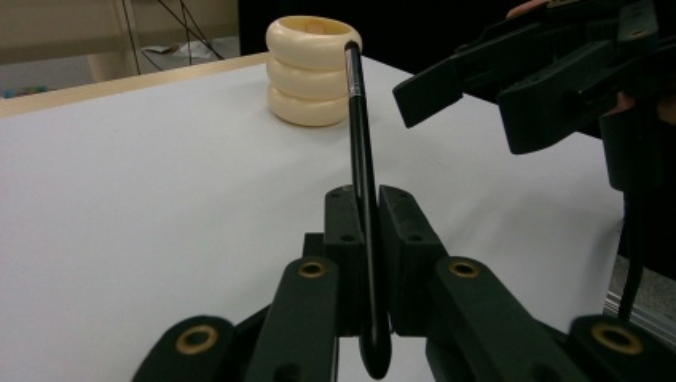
depth to the spot at pixel x=169, y=266: 217 millimetres
the spot at pixel x=112, y=180 camera distance: 276 millimetres
range to the spot at pixel x=424, y=124: 436 millimetres
the spot at pixel x=64, y=191 distance from viewpoint: 259 millimetres
